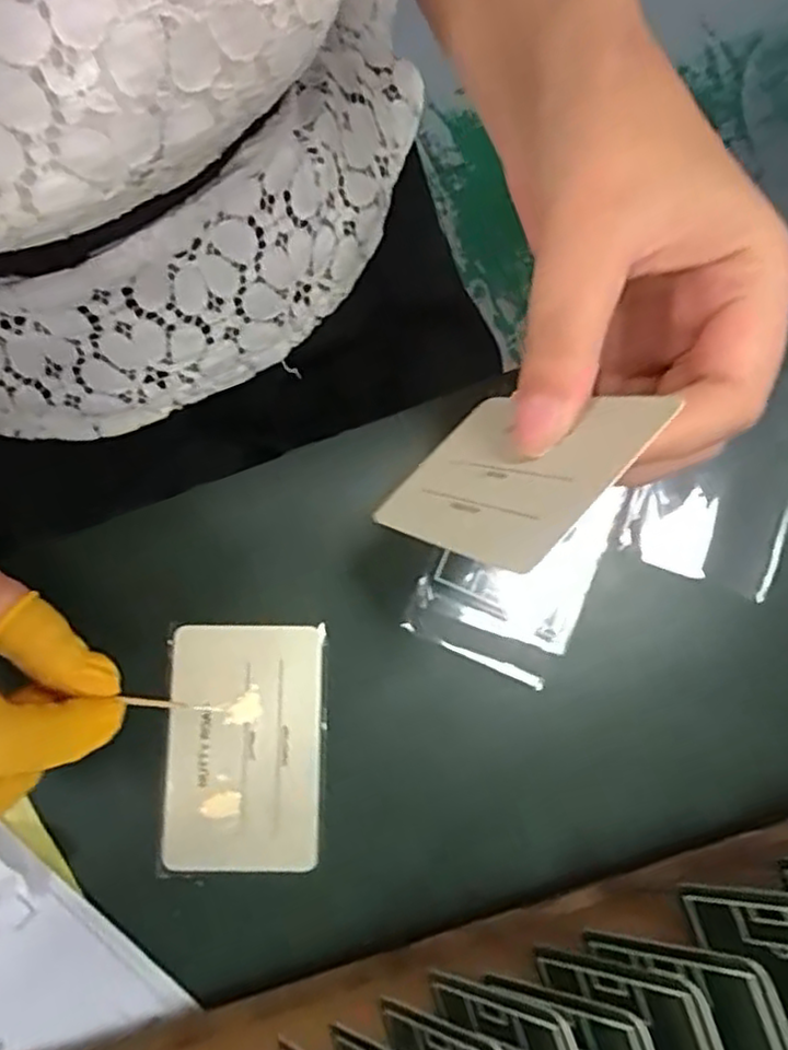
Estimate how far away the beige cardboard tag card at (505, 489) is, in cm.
19.4
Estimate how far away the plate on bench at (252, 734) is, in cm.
27.1
